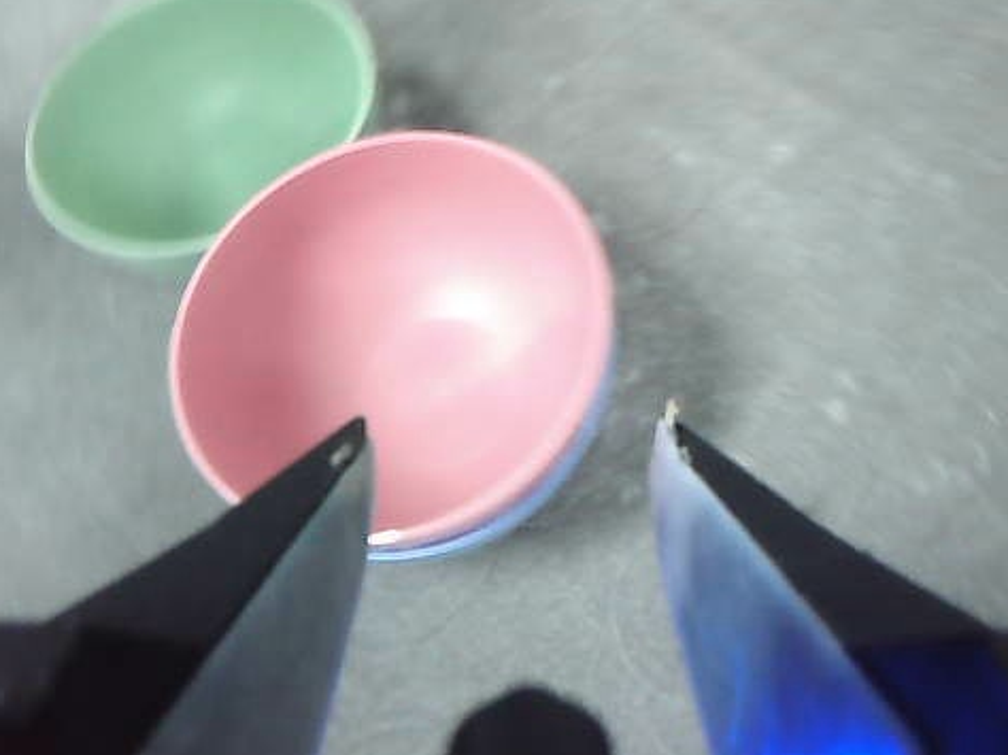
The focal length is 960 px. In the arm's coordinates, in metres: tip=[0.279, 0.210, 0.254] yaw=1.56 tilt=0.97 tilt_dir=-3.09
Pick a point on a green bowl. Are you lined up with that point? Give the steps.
Green bowl: pixel (226, 79)
Where the gripper would land if lowered straight down: (569, 717)
Offset right in the image ≈ -0.160 m
Offset up in the image ≈ 0.278 m
Image right, in the arm's axes = (cos(yaw), sin(yaw)) = (cos(1.56), sin(1.56)) = (0.011, 1.000)
Image up, in the arm's axes = (-sin(yaw), cos(yaw)) = (-1.000, 0.011)
Move = offset right × image right + offset up × image up = -0.160 × (0.011, 1.000) + 0.278 × (-1.000, 0.011) = (-0.280, -0.157) m
New position = tip + move = (0.279, 0.210) + (-0.280, -0.157) = (-0.001, 0.053) m
Distance to move = √((-0.280)² + (-0.157)²) = 0.321 m
Lined up (within 0.02 m)? 0.321 ≥ 0.02, so no
